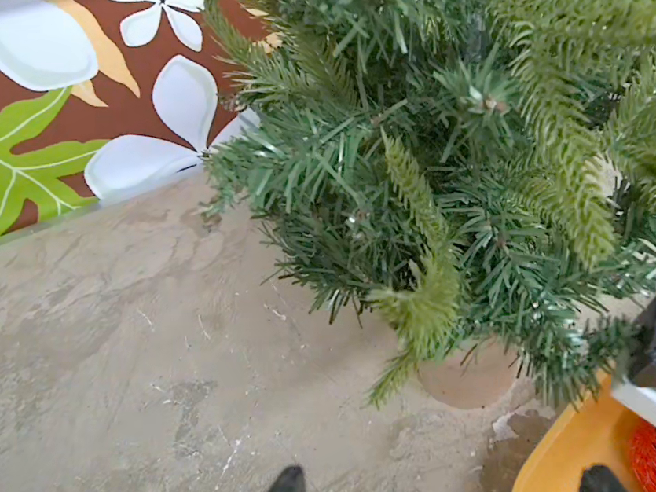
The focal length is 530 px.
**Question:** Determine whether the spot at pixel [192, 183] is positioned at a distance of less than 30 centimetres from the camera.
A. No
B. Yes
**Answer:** A

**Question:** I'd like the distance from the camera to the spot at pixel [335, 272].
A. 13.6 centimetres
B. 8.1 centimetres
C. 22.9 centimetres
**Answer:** C

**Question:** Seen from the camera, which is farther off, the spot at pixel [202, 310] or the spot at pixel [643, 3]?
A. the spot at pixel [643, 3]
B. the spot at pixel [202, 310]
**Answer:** B

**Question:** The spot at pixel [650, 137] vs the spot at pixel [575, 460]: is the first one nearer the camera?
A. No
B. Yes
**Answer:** B

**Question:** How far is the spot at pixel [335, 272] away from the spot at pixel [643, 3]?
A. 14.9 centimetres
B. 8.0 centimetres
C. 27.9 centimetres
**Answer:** A

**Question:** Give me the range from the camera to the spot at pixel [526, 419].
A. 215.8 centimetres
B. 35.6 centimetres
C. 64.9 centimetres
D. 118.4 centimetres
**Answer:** B

